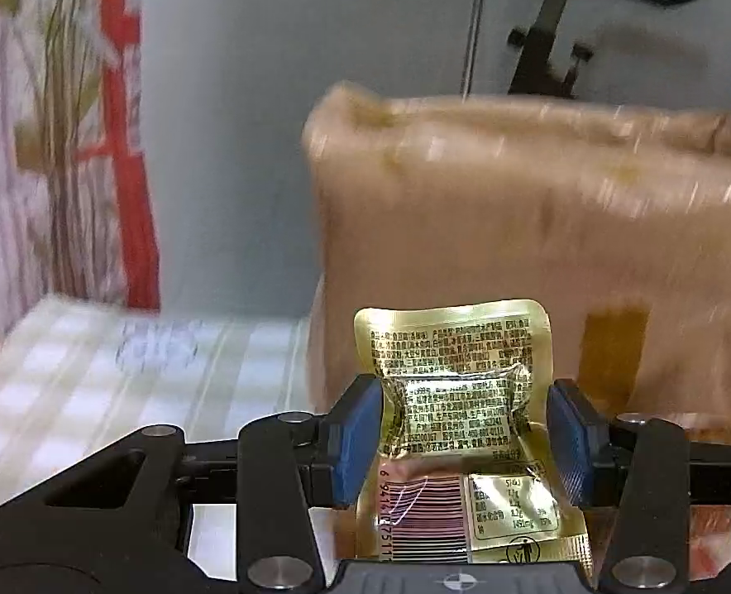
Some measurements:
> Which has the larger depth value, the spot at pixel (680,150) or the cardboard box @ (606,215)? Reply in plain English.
Between the cardboard box @ (606,215) and the spot at pixel (680,150), the one that lies farther from the camera is the spot at pixel (680,150).
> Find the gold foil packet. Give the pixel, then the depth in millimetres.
(451,405), 147 millimetres
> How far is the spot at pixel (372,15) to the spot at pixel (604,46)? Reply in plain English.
The spot at pixel (604,46) lies at a distance from the spot at pixel (372,15) of about 600 millimetres.
